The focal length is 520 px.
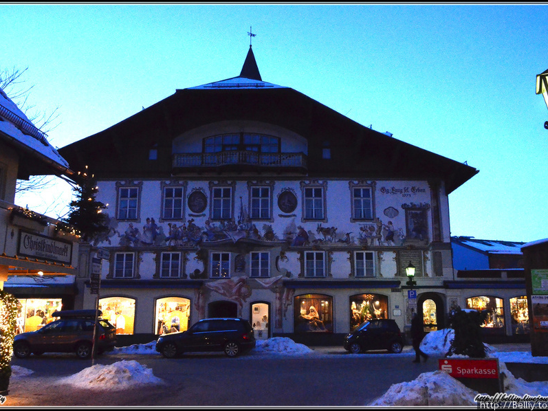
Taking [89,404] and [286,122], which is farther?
[286,122]

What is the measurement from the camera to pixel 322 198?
30.3m

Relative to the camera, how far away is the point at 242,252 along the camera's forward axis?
29.7 metres

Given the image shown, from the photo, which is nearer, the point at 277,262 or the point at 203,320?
the point at 203,320

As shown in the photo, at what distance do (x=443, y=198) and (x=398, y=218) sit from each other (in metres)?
3.03

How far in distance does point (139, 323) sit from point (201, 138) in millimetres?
11521

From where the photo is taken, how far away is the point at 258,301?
95.4ft

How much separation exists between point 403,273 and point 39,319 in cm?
2113

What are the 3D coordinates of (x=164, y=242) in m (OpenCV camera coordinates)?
(-6.31, 2.12, 30.00)

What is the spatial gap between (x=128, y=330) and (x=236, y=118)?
45.5ft

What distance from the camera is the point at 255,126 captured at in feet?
104

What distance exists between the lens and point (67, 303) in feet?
98.1

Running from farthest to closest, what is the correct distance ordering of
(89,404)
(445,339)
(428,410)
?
(445,339)
(89,404)
(428,410)

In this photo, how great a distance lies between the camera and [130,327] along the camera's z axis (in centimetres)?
2927

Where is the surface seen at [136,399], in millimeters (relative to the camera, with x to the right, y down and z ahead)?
(-3108, 4392, 11751)

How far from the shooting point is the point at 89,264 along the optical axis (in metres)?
30.5

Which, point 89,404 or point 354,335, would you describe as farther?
point 354,335

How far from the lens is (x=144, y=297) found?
29.3 metres

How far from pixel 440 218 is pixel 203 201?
13.9 metres

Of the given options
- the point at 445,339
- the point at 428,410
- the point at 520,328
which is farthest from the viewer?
the point at 520,328

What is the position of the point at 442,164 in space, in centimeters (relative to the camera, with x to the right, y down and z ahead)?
(995, -242, 3033)

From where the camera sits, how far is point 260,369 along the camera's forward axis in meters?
17.2

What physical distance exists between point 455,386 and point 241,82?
25879mm
